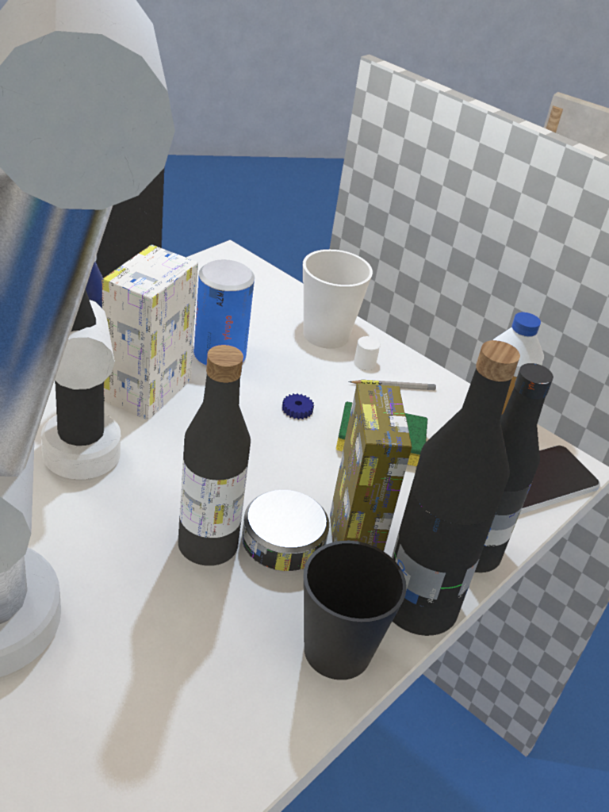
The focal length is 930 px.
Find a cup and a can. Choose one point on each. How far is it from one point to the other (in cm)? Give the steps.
Cup: at (350, 594), depth ~ 84.1 cm
Can: at (284, 530), depth ~ 90.1 cm
Difference across the image ~ 7.9 cm
Depth difference = 90.1 - 84.1 = 6.0 cm
Total distance = sqrt(difference across the image**2 + depth difference**2) = sqrt(7.9**2 + 6.0**2) = 9.9 cm
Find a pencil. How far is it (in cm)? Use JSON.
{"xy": [398, 383], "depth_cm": 115.6}
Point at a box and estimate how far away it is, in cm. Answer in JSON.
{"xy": [371, 466], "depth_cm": 81.6}
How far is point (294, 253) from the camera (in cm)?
323.7
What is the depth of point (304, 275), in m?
1.159
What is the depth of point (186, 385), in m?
1.111
